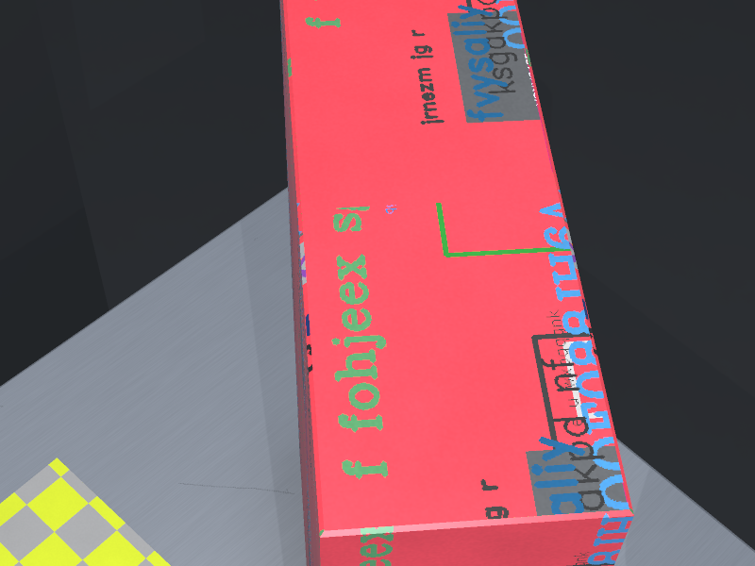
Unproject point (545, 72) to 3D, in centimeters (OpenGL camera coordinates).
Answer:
(25.1, 31.5, -193.7)

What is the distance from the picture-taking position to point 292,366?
0.601 metres

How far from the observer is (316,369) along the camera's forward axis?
0.237 metres

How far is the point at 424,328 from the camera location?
24.3 cm

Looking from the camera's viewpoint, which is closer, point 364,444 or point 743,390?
point 364,444

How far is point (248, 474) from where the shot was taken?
567mm

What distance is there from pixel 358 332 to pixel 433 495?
36 mm

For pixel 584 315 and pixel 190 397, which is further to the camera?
pixel 190 397

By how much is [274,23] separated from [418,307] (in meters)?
1.794

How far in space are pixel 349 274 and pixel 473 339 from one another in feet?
0.090

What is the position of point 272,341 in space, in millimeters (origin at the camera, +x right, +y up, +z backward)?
(-49, -28, -609)

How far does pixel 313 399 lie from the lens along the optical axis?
0.767 feet

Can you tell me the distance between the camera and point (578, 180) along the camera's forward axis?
1.809 metres

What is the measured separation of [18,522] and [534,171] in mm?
359

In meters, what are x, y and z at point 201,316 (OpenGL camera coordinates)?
(-0.083, -0.016, -0.616)

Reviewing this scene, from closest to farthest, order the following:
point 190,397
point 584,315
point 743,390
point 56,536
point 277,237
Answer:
point 584,315, point 56,536, point 190,397, point 277,237, point 743,390

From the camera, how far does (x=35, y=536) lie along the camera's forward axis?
54.6 centimetres

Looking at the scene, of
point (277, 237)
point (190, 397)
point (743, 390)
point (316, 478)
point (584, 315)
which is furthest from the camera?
point (743, 390)

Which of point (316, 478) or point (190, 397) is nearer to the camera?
point (316, 478)

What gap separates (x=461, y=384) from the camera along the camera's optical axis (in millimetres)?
236

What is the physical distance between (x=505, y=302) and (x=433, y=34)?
0.075 meters

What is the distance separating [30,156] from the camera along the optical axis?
0.911m
